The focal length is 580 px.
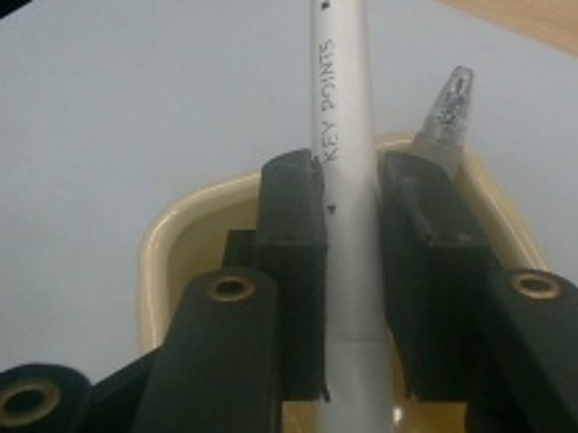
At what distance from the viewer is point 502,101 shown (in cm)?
28.7

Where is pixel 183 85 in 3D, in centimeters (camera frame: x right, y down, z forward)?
(-6.0, -7.5, 33.0)

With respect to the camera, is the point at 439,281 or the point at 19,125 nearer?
the point at 439,281

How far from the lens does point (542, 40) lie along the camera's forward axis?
0.338m

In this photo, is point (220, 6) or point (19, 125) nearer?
point (19, 125)

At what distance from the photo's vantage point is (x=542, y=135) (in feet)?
0.889

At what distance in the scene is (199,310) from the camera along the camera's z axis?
69 mm

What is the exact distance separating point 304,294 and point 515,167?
0.213 m

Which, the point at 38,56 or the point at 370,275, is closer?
the point at 370,275

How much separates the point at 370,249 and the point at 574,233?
0.591ft

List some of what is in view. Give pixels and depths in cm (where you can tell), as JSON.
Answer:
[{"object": "cup", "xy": [180, 238], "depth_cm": 13.5}, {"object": "clear-capped pen", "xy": [444, 104]}]

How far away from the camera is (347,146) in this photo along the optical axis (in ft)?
0.334

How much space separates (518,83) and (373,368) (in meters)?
0.251

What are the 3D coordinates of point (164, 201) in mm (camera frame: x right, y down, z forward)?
(-60, -7, 282)

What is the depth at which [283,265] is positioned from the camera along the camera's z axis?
0.078 m

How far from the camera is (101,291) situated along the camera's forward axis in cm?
25.7

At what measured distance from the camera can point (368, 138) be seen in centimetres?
10.4

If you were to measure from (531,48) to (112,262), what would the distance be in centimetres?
24.5
